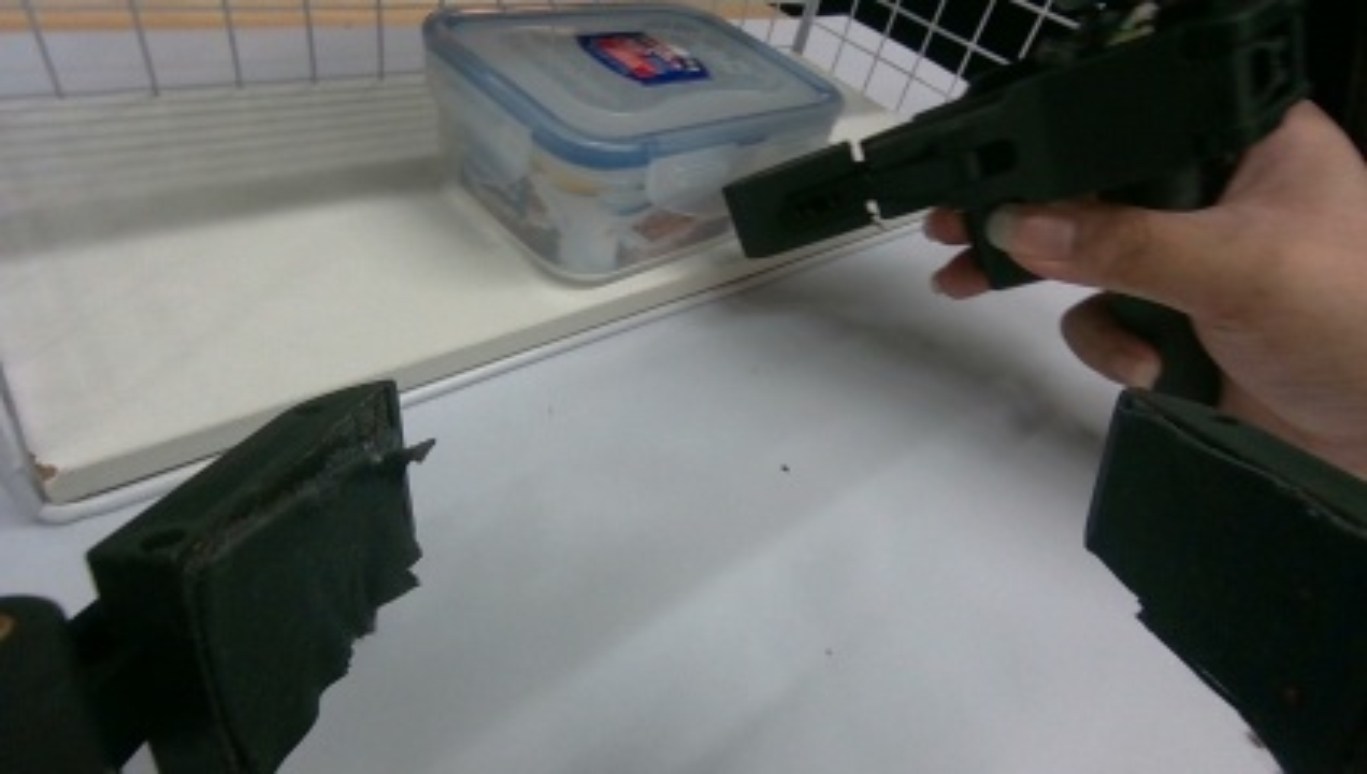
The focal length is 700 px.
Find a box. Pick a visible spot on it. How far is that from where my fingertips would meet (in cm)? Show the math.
Where the fingertips would meet: pixel (743, 434), depth ≈ 11.4 cm
Box: pixel (614, 104), depth ≈ 20.1 cm
Ahead = object depth − fingertip depth = 20.1 − 11.4 = 8.7 cm
Right of the fingertips ≈ -3.0 cm
Down from the fingertips ≈ -8.9 cm
Straight-line distance = √(ahead² + right² + down²) = √(8.7² + (-3.0)² + (-8.9)²) = 12.8 cm
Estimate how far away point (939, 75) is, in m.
0.486
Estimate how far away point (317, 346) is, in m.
0.179
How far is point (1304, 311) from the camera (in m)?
0.162
